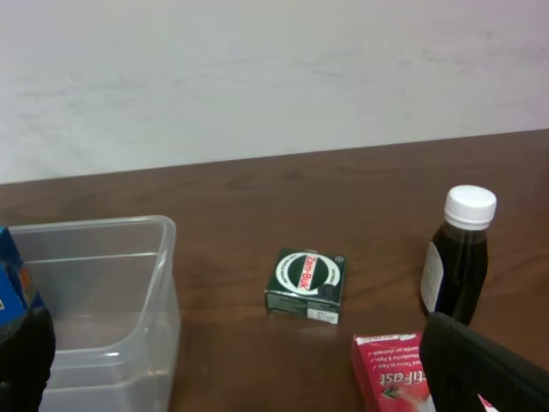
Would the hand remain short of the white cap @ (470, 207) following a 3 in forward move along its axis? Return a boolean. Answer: true
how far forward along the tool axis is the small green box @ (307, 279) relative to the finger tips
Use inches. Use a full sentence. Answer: The remaining forward travel before the fingers are even with the small green box @ (307, 279) is 7.6 in.
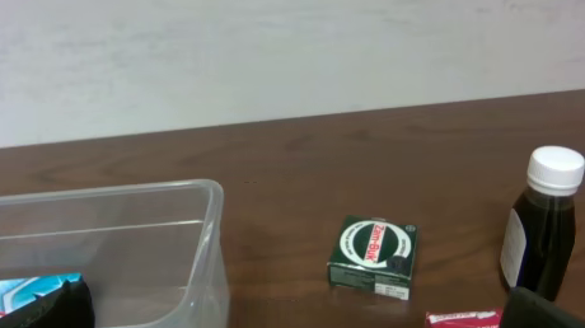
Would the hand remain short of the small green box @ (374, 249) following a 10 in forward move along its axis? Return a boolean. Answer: false
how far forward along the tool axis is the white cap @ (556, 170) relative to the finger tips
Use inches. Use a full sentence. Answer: The remaining forward travel before the fingers are even with the white cap @ (556, 170) is 6.0 in.
